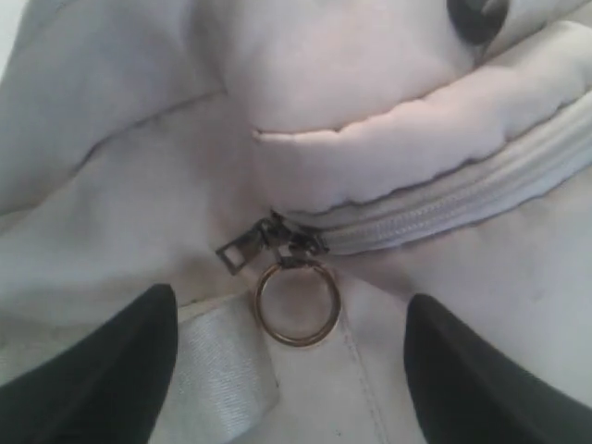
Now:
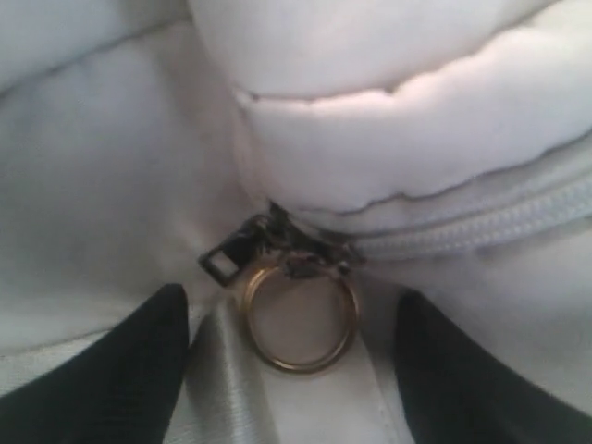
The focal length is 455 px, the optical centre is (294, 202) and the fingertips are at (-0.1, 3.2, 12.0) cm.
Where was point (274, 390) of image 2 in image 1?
[278, 359]
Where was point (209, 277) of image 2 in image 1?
[224, 267]
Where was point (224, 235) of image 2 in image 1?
[238, 233]
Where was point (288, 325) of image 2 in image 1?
[287, 305]
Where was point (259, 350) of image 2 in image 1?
[267, 327]
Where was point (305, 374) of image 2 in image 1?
[301, 346]
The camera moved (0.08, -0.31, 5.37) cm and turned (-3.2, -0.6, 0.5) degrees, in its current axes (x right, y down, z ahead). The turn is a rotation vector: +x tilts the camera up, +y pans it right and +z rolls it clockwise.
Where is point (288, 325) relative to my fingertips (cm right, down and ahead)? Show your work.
Match in image 1: (287, 305)
Lens distortion: small
Without the rotation = (287, 305) rotated by (3.2, 0.6, -0.5) degrees = (293, 279)
Shift in y = 279 − 325 = -46 px
Pixels from centre = 279 − 202 = 77 px
Depth = (focal length × move down − pixels from centre × move ahead) ÷ shift = (455 × (-0.31) − 77 × 5.37) ÷ (-46) = (-141.05 − 413.49) ÷ (-46) = -554.54 ÷ (-46) = 12.1 cm
Right of the camera = (x − centre x) × depth ÷ focal length = (288 − 294) × 12.1 ÷ 455 = -0.2 cm
Down from the camera = (y − centre y) × depth ÷ focal length = (325 − 202) × 12.1 ÷ 455 = 3.3 cm
From the fingertips = (right, down, depth) − fingertips = (-0.2, 3.3, 12.1) − (-0.1, 3.2, 12.0) = (-0.1, 0.1, 0.1) cm
Would the fingertips close on that exact spot? yes
